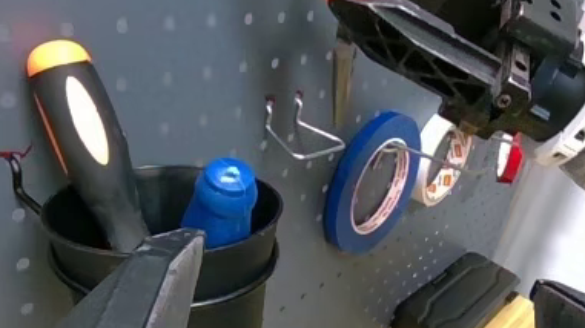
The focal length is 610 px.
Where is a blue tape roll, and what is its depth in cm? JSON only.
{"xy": [372, 181], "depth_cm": 47.8}
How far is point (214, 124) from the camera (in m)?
0.319
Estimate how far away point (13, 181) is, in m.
0.239
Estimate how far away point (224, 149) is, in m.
0.332
